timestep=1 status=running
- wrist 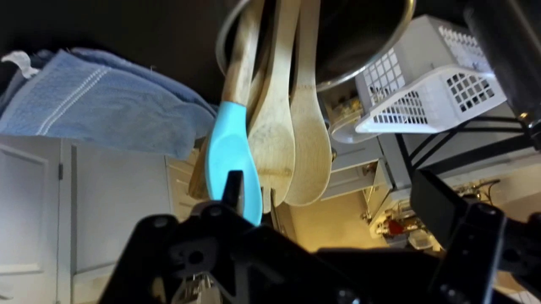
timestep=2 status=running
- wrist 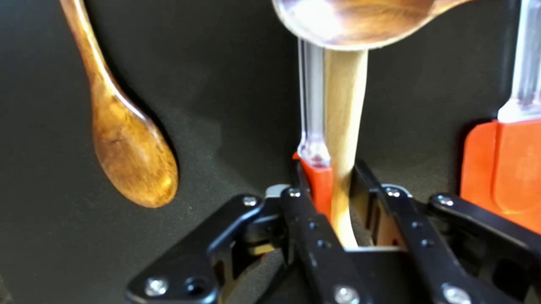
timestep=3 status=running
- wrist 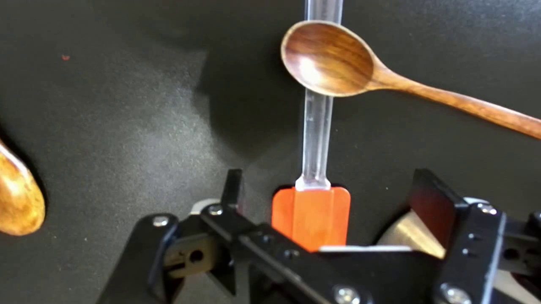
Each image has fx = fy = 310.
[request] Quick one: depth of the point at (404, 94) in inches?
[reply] 8.9 inches
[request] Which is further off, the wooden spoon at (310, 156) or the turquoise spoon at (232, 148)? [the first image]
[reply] the wooden spoon
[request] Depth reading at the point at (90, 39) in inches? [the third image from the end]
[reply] 15.4 inches
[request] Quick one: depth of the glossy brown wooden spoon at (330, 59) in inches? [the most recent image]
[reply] 7.9 inches
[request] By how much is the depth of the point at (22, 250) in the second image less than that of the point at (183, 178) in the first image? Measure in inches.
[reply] 72.6 inches
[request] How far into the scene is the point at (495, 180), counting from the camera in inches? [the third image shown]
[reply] 10.0 inches
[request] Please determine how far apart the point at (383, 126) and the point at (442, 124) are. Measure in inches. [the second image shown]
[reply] 1.2 inches
